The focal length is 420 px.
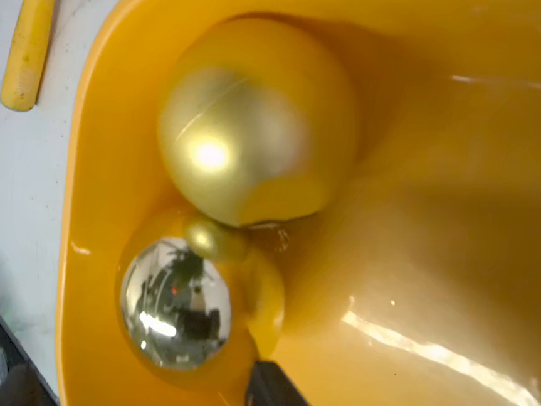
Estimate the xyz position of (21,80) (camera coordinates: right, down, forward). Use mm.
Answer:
(-166, -77, 247)

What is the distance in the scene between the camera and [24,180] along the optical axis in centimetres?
29.7

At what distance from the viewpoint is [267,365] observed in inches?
3.84

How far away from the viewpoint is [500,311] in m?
0.14

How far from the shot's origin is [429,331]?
14.6cm

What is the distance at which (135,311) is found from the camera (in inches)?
5.38

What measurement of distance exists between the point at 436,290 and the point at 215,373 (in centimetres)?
6.8

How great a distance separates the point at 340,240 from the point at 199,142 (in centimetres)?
6.3

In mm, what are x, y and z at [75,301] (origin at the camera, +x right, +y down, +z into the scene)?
(-73, 36, 152)

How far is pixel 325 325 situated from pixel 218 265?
0.05 metres

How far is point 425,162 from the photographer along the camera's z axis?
0.458ft

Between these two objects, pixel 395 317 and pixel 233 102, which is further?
pixel 395 317

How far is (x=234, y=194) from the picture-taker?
12.0 centimetres

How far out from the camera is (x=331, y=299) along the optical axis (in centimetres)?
16.0

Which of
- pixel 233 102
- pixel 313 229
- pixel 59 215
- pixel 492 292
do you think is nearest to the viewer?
pixel 233 102

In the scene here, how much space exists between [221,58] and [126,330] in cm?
8.9

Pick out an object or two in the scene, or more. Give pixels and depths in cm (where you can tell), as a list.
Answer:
- matte gold ornament [249, 123]: 11.4 cm
- mirror-like silver ornament [173, 304]

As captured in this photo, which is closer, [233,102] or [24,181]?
[233,102]
